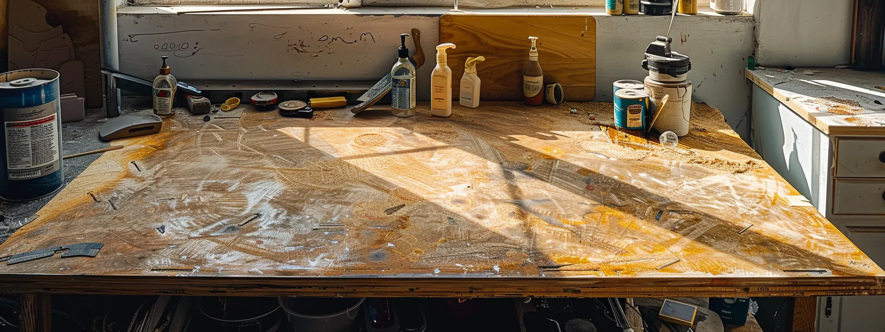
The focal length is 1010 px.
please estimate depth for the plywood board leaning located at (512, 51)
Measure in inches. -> approx. 109.8 in
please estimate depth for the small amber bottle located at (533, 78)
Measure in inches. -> approx. 106.6 in
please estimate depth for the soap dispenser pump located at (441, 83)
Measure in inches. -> approx. 101.8 in
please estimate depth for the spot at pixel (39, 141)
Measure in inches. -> approx. 81.4 in
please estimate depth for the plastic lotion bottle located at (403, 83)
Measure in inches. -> approx. 102.0 in
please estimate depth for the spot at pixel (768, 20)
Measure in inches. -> approx. 108.7 in
